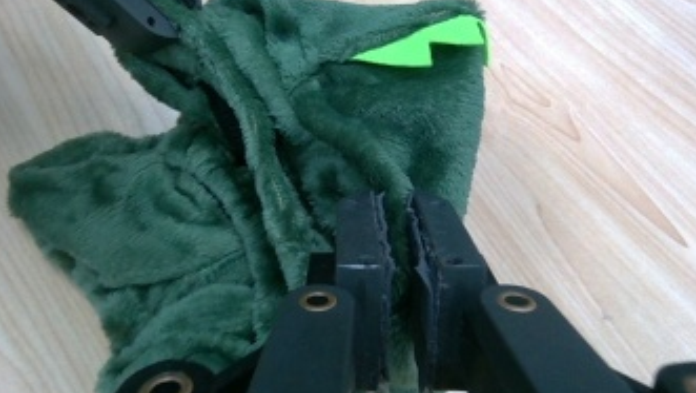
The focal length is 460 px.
extra depth of the spot at column 34, row 24 over the spot at column 114, row 299: 8.0 cm
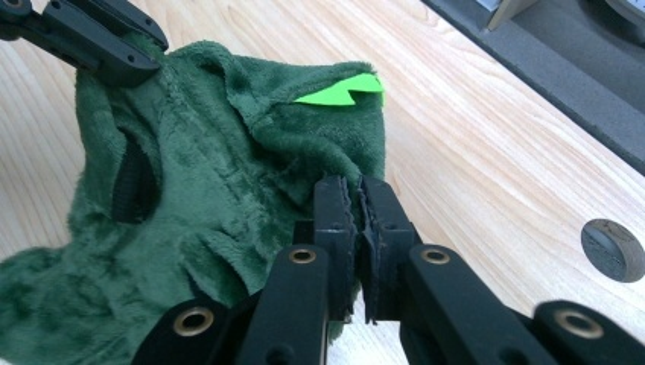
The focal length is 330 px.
extra depth of the spot at column 245, row 78 over the spot at column 434, row 251: 8.1 cm
